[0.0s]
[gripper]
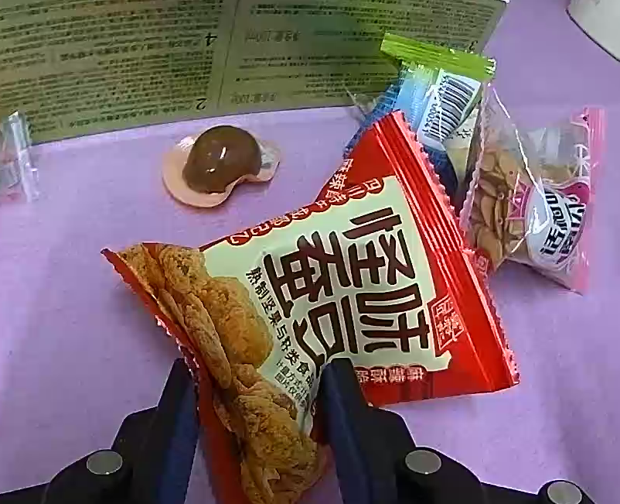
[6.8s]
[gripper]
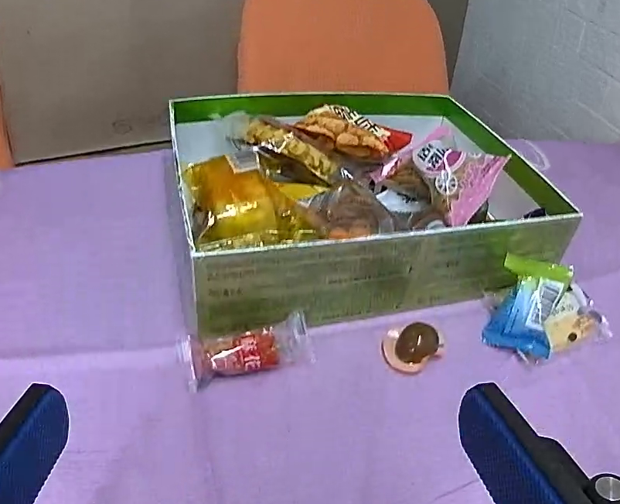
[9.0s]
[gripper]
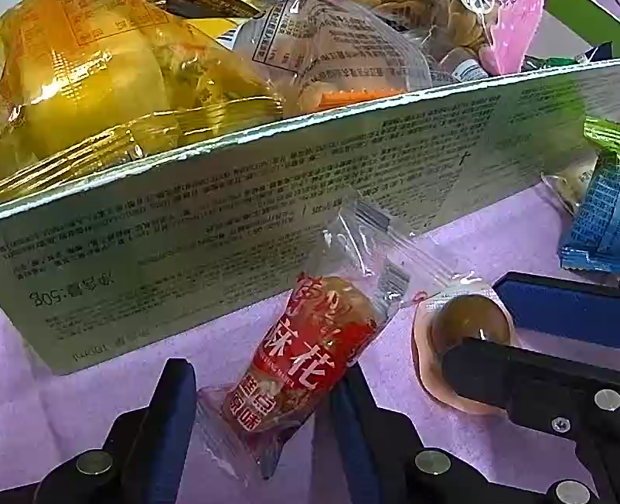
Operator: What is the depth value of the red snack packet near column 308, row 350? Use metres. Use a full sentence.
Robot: The range from the camera to the red snack packet near column 308, row 350 is 0.102m.
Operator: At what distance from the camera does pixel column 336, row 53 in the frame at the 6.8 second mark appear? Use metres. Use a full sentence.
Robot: The distance from the camera to pixel column 336, row 53 in the frame at the 6.8 second mark is 0.688m.
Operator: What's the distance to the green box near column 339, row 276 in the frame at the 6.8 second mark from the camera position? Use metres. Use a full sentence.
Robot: The scene depth at the green box near column 339, row 276 in the frame at the 6.8 second mark is 0.271m.
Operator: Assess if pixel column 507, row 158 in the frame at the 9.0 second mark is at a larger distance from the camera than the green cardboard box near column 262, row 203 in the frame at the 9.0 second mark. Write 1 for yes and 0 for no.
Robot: 1
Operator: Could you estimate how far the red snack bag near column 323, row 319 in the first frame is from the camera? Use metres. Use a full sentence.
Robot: The red snack bag near column 323, row 319 in the first frame lies at roughly 0.115m from the camera.
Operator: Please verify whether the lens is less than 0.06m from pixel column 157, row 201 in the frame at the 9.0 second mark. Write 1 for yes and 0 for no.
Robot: 0
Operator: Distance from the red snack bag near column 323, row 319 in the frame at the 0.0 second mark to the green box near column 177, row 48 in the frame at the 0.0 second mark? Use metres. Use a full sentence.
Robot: The real-world distance between the green box near column 177, row 48 in the frame at the 0.0 second mark and the red snack bag near column 323, row 319 in the frame at the 0.0 second mark is approximately 0.108m.
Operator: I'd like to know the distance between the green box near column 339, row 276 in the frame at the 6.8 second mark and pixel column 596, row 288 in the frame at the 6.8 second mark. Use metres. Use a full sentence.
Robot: The direct distance between the green box near column 339, row 276 in the frame at the 6.8 second mark and pixel column 596, row 288 in the frame at the 6.8 second mark works out to 0.246m.
